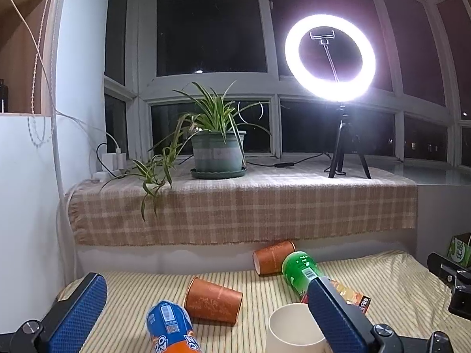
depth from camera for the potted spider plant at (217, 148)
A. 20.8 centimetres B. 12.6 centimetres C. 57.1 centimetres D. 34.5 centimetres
C
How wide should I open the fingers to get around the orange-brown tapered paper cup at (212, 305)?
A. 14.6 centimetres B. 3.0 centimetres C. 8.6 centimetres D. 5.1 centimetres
C
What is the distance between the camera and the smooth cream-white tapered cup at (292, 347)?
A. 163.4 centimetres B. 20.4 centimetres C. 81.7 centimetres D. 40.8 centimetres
B
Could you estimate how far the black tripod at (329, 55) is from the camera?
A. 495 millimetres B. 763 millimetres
A
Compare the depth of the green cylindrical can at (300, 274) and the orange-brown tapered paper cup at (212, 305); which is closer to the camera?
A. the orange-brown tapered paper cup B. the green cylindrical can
A
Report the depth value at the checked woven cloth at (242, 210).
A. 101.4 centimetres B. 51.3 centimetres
B
